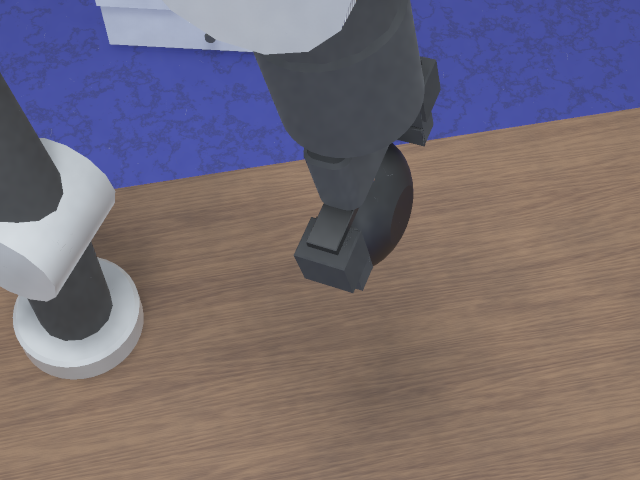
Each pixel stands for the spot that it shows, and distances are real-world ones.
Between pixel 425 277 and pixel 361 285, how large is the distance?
0.44m

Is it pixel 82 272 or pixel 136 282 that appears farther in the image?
pixel 136 282

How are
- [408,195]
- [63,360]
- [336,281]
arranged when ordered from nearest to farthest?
[336,281] → [408,195] → [63,360]

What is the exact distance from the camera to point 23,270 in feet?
2.47

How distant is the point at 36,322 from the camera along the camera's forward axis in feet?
2.98

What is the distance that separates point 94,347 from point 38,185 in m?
0.22

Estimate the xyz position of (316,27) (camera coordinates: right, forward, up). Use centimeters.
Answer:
(-0.1, 34.8, 7.6)

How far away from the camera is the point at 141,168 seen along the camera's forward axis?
215.8 centimetres

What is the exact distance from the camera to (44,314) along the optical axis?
862mm

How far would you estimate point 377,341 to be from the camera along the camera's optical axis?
940 millimetres

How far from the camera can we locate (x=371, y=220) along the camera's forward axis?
556 millimetres

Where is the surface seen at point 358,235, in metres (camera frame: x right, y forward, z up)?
(0.020, 0.508, 0.002)

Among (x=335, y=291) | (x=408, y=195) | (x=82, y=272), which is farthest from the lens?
(x=335, y=291)

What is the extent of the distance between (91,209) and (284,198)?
288mm

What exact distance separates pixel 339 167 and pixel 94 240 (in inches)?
22.88

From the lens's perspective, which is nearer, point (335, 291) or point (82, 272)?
point (82, 272)

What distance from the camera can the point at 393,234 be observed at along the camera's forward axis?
57.6 cm

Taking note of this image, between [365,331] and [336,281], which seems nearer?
[336,281]

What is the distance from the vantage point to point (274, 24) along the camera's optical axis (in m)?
0.36

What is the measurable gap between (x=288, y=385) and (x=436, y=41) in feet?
5.26

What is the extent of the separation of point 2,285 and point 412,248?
0.41 m

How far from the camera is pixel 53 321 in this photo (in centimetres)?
86.8

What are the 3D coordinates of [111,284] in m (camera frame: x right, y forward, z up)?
(-0.199, 0.931, -0.042)
